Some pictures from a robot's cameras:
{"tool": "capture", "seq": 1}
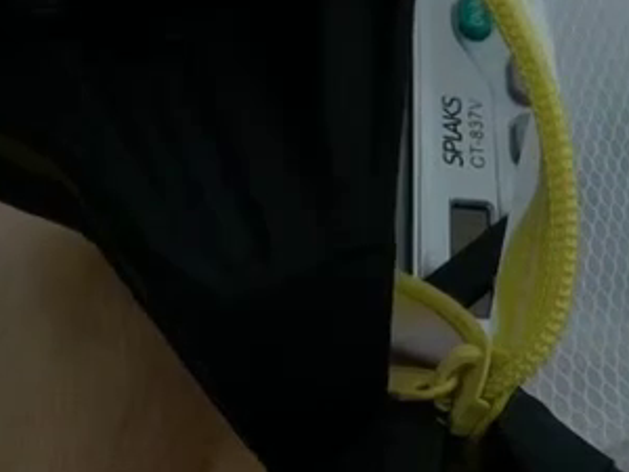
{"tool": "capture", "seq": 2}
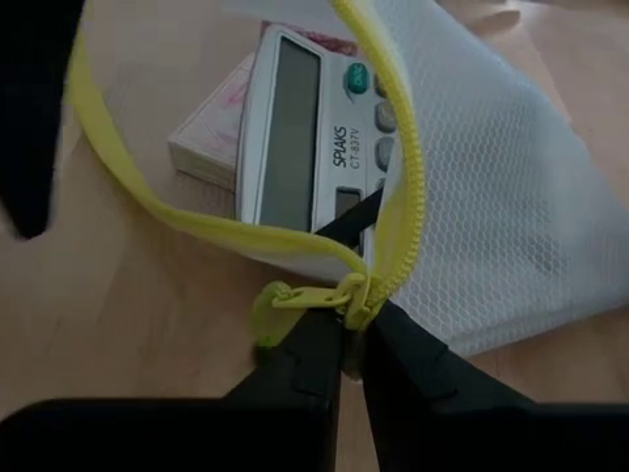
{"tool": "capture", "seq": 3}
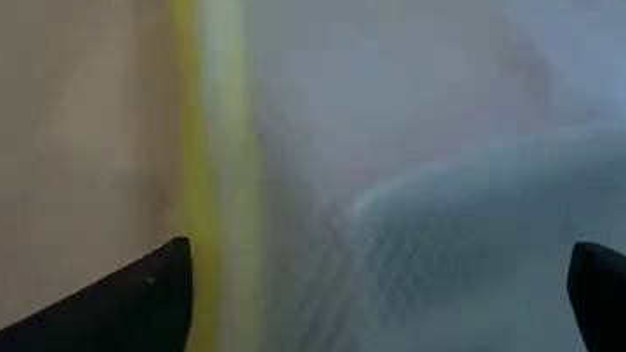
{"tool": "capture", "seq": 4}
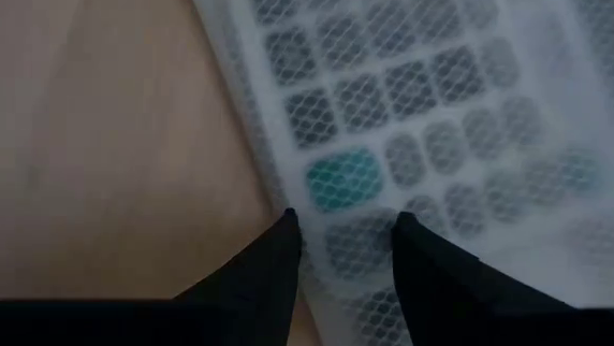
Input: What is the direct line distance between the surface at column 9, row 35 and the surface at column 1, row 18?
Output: 0.5 cm
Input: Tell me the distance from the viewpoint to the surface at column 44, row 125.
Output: 10.1 cm
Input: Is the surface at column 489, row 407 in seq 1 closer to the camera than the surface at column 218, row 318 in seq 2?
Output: yes
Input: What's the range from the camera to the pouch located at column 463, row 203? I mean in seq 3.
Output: 18.5 cm
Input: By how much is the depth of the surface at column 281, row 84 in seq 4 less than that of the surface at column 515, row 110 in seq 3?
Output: 10.2 cm
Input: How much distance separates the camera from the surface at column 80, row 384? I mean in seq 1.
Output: 17.1 cm
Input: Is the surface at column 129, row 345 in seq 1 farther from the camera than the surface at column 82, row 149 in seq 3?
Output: yes
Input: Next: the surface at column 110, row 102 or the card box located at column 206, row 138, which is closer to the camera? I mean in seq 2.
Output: the card box located at column 206, row 138
